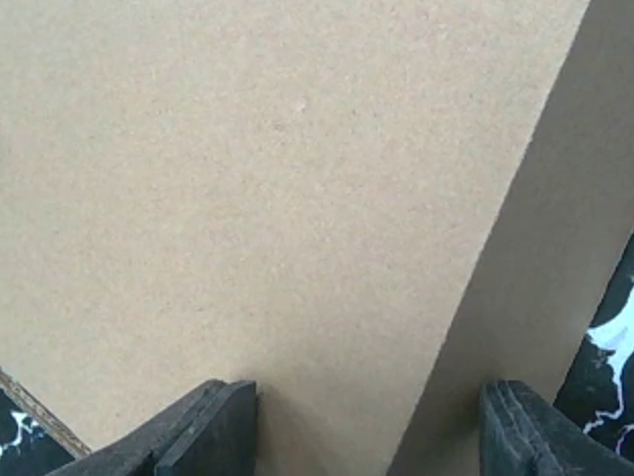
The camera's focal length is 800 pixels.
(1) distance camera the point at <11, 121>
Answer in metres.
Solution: 0.202 meters
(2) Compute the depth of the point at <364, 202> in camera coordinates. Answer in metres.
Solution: 0.134 meters
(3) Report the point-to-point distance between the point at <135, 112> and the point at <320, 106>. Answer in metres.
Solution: 0.048 meters
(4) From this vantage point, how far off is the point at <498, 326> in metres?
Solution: 0.135 meters
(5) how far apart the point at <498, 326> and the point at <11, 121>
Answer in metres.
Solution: 0.131 meters
